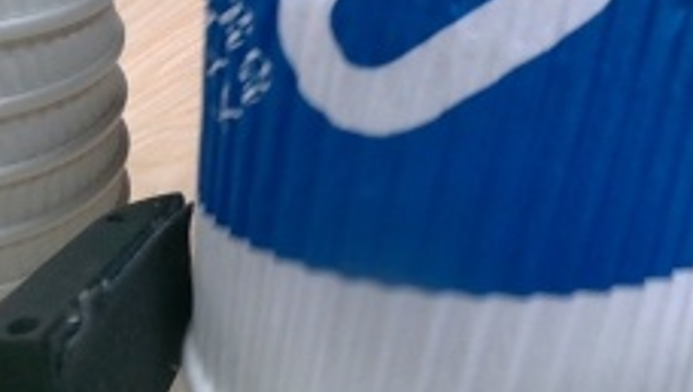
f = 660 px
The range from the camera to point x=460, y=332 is 2.8 in.
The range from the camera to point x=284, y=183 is 3.0 in.
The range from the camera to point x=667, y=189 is 2.7 in.
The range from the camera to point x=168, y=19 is 16.9 in.
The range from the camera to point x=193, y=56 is 15.4 in.
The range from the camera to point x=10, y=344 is 2.5 in.
